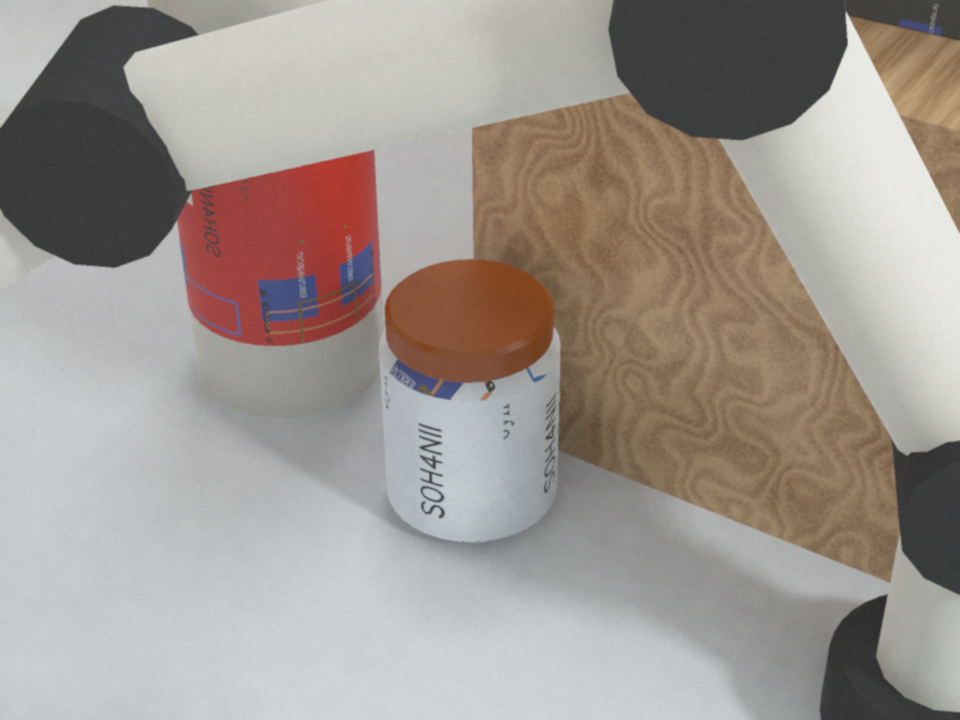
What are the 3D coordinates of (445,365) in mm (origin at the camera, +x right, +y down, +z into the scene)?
(-13, 2, 637)

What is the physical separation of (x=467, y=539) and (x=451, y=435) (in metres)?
0.054

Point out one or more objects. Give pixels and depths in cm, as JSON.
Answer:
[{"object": "jar", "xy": [470, 400], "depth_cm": 64.2}]

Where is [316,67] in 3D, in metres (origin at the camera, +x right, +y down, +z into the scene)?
(-0.047, -0.084, 0.485)

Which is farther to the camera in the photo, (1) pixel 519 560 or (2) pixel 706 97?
(1) pixel 519 560

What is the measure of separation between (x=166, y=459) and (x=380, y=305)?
0.389 ft

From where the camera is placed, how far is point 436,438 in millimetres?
656

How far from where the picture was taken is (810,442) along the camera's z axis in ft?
2.161

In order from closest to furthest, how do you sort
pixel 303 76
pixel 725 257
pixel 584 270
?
pixel 303 76, pixel 725 257, pixel 584 270

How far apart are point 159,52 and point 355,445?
265 mm

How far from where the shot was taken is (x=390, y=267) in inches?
33.71

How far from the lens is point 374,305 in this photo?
0.760 meters

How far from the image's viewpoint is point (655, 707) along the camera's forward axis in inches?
24.55

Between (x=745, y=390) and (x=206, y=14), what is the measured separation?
9.97 inches

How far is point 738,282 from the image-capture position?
637 mm

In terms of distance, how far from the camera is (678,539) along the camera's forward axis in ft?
2.281

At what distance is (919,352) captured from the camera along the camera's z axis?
0.489m
